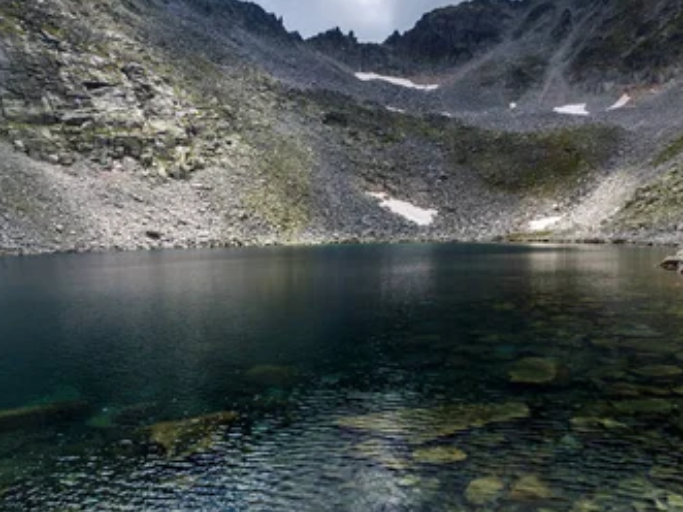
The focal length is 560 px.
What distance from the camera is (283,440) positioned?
35.3 ft

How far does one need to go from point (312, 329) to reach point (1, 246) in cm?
5331

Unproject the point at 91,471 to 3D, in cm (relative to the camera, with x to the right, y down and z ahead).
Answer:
(-419, 372, 999)

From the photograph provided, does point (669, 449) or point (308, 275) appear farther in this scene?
point (308, 275)

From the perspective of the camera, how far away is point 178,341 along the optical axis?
19.7 metres

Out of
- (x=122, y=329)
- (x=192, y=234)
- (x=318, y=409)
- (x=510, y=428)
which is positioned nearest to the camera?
(x=510, y=428)

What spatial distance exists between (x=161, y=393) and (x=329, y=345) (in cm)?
583

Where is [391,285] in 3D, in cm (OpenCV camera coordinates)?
(310, 186, 3327)

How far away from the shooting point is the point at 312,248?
73853mm

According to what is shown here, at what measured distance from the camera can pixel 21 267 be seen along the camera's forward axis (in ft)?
156

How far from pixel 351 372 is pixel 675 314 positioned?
13545 mm

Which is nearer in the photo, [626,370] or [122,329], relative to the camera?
[626,370]

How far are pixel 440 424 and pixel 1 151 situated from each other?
79946 millimetres

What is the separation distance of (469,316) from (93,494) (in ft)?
53.5

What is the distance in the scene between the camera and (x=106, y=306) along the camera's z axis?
2743cm

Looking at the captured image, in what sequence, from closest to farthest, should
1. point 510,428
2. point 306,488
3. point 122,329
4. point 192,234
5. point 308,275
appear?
1. point 306,488
2. point 510,428
3. point 122,329
4. point 308,275
5. point 192,234

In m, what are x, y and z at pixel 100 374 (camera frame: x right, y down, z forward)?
(-6.47, 3.31, 16.15)

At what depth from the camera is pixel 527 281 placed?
32.8 m

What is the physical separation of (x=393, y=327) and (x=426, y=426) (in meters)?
10.2

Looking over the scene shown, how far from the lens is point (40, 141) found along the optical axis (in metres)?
80.5

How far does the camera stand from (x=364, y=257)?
5752cm

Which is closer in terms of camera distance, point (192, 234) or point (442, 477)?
point (442, 477)

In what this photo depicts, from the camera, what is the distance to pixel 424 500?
26.1 feet
